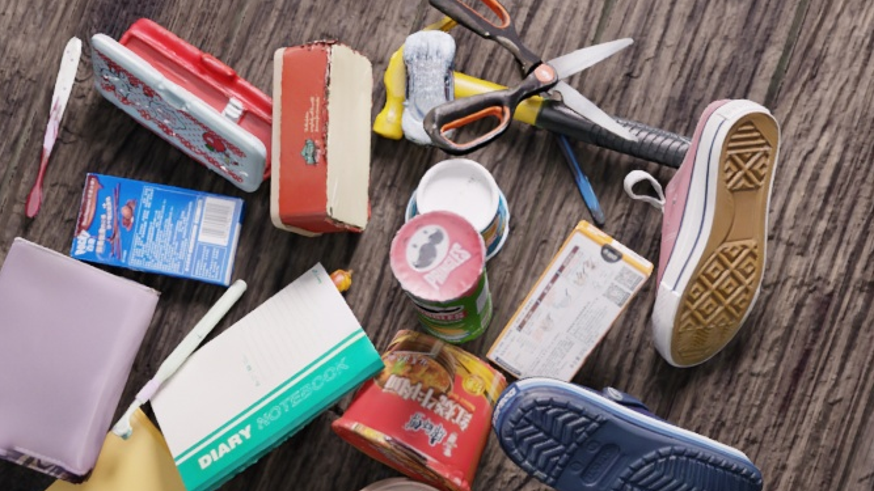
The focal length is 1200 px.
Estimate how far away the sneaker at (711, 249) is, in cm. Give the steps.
Edges: (715, 101), (681, 367)
True size across the view ≈ 23.6 cm
Apparent size = √((715 − 681)² + (367 − 101)²) = 268 px
Distance = focal length × true size / apparent size = 1200 × 23.6 / 268 = 105.7 cm
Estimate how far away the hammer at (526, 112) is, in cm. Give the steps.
Edges: (375, 114), (689, 146)
True size across the view ≈ 28.9 cm
Apparent size = √((689 − 375)² + (146 − 114)²) = 316 px
Distance = focal length × true size / apparent size = 1200 × 28.9 / 316 = 109.7 cm
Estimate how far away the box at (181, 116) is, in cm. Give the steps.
Edges: (90, 37), (269, 156)
True size across the view ≈ 20.2 cm
Apparent size = √((269 − 90)² + (156 − 37)²) = 215 px
Distance = focal length × true size / apparent size = 1200 × 20.2 / 215 = 112.7 cm
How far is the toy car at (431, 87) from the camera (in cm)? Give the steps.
Edges: (428, 29), (428, 145)
True size across the view ≈ 10.5 cm
Apparent size = 145 − 29 = 116 px
Distance = focal length × true size / apparent size = 1200 × 10.5 / 116 = 108.6 cm
